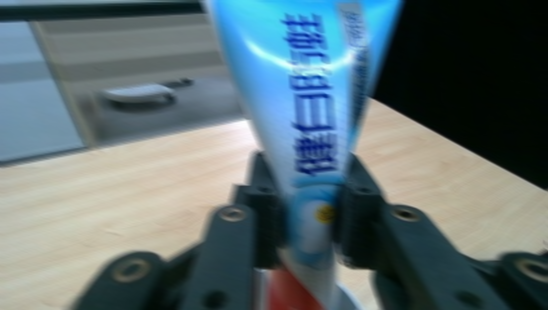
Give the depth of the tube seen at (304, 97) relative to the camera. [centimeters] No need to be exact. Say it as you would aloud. Eight centimetres.
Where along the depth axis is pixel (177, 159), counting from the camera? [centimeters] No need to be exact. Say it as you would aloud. Thirty-nine centimetres.
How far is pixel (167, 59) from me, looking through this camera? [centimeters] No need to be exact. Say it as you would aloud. One hundred thirty-five centimetres.
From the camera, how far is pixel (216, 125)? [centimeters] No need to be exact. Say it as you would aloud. Forty-seven centimetres.
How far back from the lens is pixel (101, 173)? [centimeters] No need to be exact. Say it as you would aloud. Thirty-six centimetres.
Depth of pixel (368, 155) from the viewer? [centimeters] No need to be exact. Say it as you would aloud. Forty-one centimetres.
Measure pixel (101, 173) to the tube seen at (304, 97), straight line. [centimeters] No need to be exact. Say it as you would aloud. Thirty-seven centimetres.
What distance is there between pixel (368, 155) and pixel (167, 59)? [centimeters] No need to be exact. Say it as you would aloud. One hundred twenty-four centimetres.
